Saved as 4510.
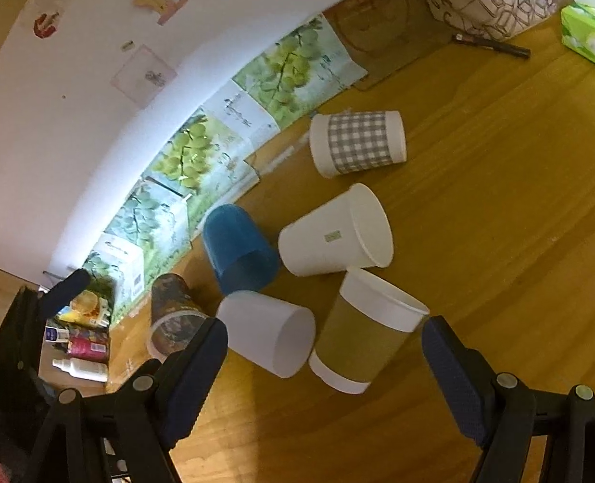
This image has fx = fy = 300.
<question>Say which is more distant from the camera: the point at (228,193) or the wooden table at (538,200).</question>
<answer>The point at (228,193).</answer>
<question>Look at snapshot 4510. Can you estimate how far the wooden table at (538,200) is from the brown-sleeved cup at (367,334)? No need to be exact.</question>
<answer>Approximately 19 cm.</answer>
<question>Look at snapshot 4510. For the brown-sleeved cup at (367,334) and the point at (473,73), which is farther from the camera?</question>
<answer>The point at (473,73).</answer>
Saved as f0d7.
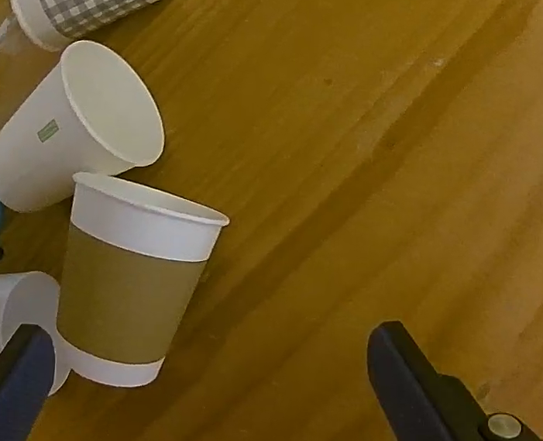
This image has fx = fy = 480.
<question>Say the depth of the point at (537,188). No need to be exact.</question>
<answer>Approximately 19 cm.</answer>
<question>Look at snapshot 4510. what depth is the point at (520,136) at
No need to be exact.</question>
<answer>Approximately 22 cm.</answer>
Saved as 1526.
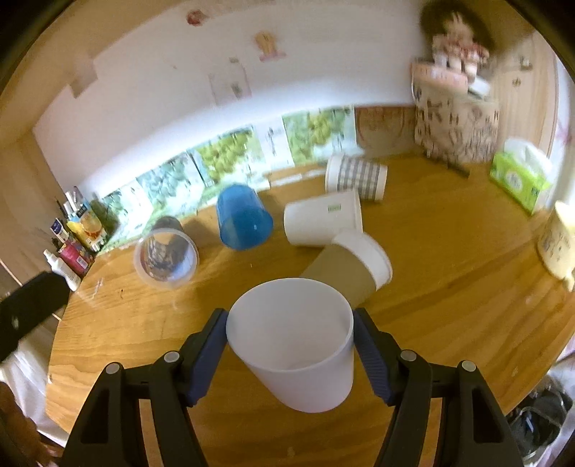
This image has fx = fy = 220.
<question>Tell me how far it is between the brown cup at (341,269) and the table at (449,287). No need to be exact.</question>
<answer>Approximately 14 cm.</answer>
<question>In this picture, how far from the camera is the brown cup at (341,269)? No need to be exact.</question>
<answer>Approximately 18 cm.</answer>
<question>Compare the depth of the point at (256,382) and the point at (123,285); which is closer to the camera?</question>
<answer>The point at (256,382).</answer>
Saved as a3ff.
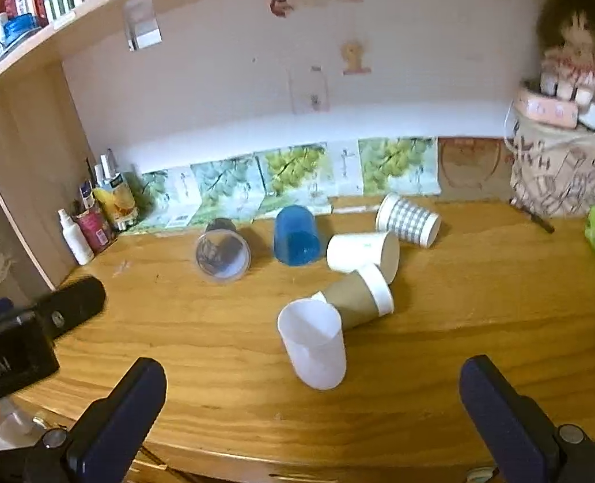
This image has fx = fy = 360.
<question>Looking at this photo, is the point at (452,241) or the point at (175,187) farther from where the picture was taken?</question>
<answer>The point at (175,187).</answer>
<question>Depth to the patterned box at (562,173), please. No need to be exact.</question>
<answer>Approximately 48 cm.</answer>
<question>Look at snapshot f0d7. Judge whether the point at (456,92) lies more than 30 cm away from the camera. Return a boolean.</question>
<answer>False</answer>
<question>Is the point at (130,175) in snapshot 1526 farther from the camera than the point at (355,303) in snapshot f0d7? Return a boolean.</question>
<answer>True</answer>
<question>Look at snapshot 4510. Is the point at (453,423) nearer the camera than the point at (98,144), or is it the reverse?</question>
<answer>The point at (453,423).</answer>
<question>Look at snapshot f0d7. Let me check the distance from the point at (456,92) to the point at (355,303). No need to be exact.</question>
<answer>Approximately 11 cm.</answer>
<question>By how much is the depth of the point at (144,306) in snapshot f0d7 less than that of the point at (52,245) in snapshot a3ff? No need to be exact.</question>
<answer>46 cm.</answer>
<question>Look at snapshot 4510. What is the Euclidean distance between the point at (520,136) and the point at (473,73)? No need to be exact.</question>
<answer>Approximately 12 cm.</answer>
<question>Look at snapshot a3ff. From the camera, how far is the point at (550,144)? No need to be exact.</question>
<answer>Approximately 46 cm.</answer>
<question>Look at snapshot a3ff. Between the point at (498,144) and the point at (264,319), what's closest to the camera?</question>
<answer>The point at (264,319).</answer>
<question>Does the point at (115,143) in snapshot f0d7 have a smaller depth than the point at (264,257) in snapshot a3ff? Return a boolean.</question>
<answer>True</answer>
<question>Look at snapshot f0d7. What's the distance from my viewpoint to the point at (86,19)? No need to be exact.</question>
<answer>Approximately 25 cm.</answer>
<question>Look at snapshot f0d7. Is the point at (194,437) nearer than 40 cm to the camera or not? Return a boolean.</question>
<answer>True</answer>
